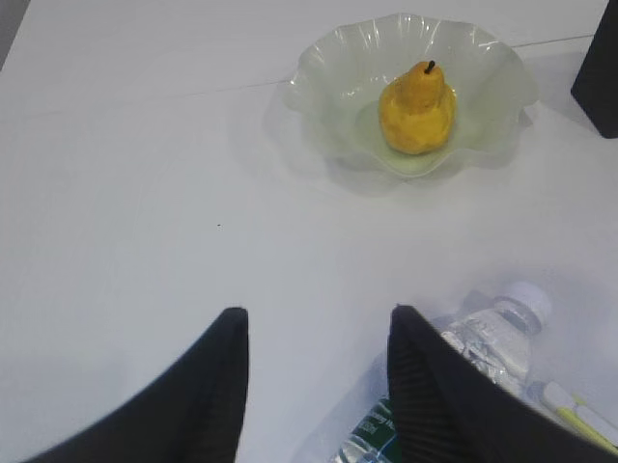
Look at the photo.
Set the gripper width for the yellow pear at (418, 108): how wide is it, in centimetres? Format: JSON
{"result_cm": 6.7}
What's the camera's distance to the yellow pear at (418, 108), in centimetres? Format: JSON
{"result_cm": 39.8}
